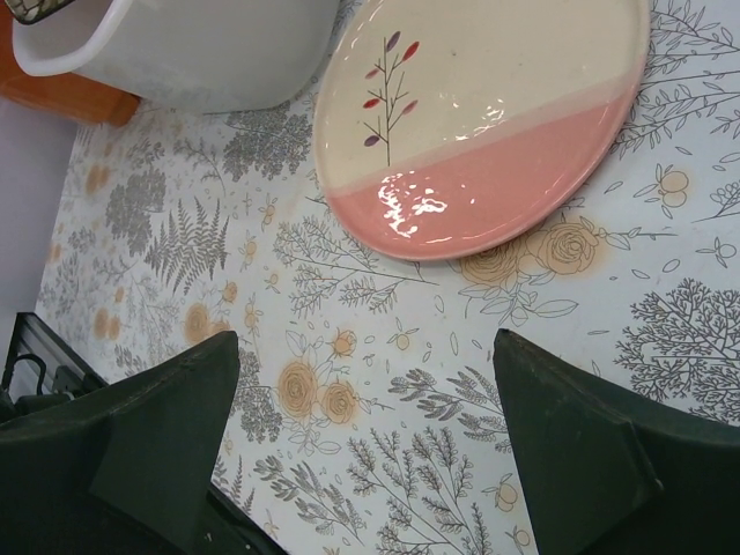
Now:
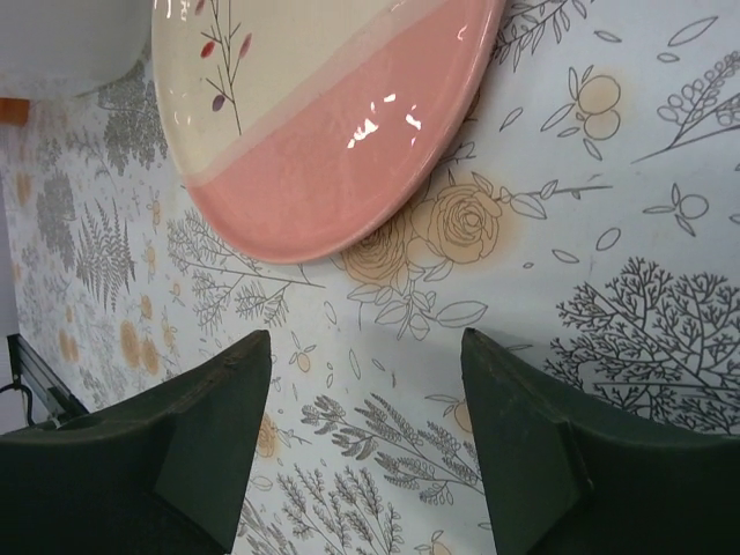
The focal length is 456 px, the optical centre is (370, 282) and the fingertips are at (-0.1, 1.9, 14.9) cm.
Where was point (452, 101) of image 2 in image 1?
[581, 170]
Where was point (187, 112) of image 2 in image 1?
[338, 142]
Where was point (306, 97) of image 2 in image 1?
[457, 150]
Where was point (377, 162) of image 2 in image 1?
[511, 200]
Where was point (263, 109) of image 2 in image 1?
[414, 151]
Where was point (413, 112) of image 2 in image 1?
[548, 173]
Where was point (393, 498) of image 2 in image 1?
[469, 451]
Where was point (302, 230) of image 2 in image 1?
[429, 239]
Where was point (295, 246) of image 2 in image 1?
[420, 250]
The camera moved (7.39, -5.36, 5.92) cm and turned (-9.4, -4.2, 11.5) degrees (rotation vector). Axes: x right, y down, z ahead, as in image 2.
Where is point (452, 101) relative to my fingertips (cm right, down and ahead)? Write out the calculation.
In image 1: (581, 170)
Lens distortion: small
With the camera's turn undone = (581, 170) rotated by (9.4, 4.2, -11.5) degrees = (601, 32)
Shift in x = 601 - 452 = 149 px
Pixels from centre = 601 - 370 = 231 px
Depth = (focal length × move right - pixels from centre × move ahead) / shift = (456 × 7.39 - 231 × 5.92) / 149 = (3369.84 - 1367.52) / 149 = 2002.32 / 149 = 13.4 cm
Right of the camera = (x - centre x) × depth / focal length = (452 - 370) × 13.4 / 456 = 2.4 cm
Down from the camera = (y - centre y) × depth / focal length = (101 - 282) × 13.4 / 456 = -5.3 cm
Offset = (right, down, depth) - fingertips = (2.4, -5.3, 13.4) - (-0.1, 1.9, 14.9) = (2.5, -7.2, -1.5) cm
Between the fingers? no
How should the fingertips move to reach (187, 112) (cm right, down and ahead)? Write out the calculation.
In image 1: (338, 142)
Lens distortion: small
With the camera's turn undone = (338, 142) rotated by (9.4, 4.2, -11.5) degrees = (334, 63)
Shift in x = 334 - 187 = 147 px
Pixels from centre = 334 - 370 = -36 px
Depth = (focal length × move right - pixels from centre × move ahead) / shift = (456 × 7.39 - (-36) × 5.92) / 147 = (3369.84 - (-213.12)) / 147 = 3582.96 / 147 = 24.4 cm
Right of the camera = (x - centre x) × depth / focal length = (187 - 370) × 24.4 / 456 = -9.8 cm
Down from the camera = (y - centre y) × depth / focal length = (112 - 282) × 24.4 / 456 = -9.1 cm
Offset = (right, down, depth) - fingertips = (-9.8, -9.1, 24.4) - (-0.1, 1.9, 14.9) = (-9.7, -11.0, 9.5) cm
Between the fingers? no
